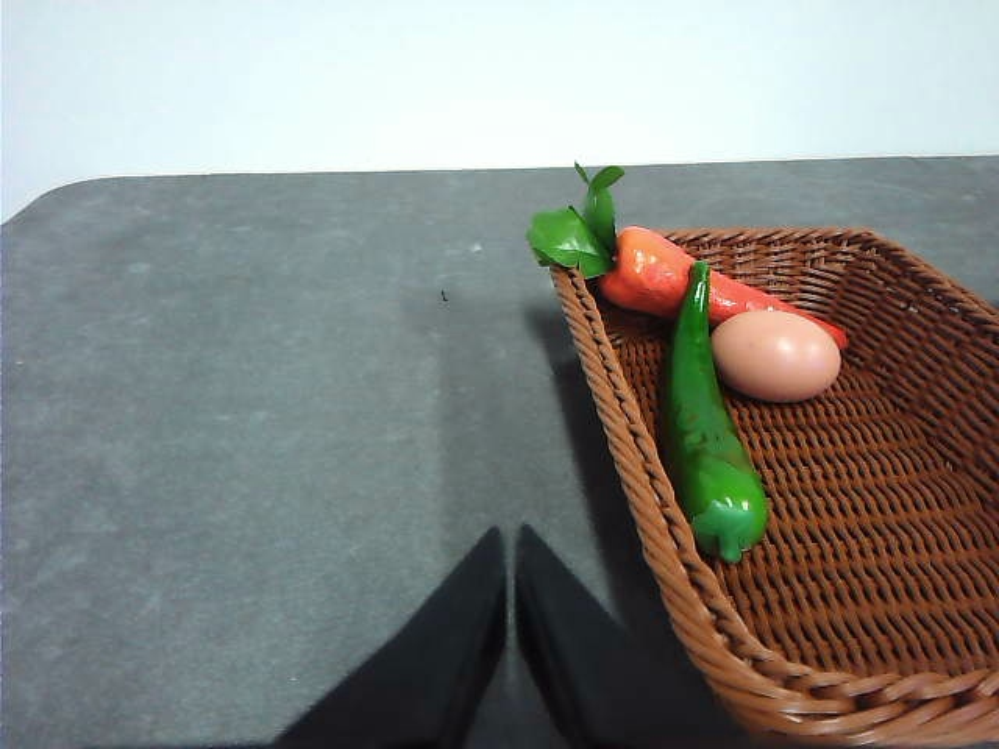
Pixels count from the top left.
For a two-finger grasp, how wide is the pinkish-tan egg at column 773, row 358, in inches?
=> Approx. 2.3 in.
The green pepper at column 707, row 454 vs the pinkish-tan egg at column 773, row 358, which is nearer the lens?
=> The green pepper.
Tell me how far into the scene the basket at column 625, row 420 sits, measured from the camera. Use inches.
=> Approx. 10.0 in.
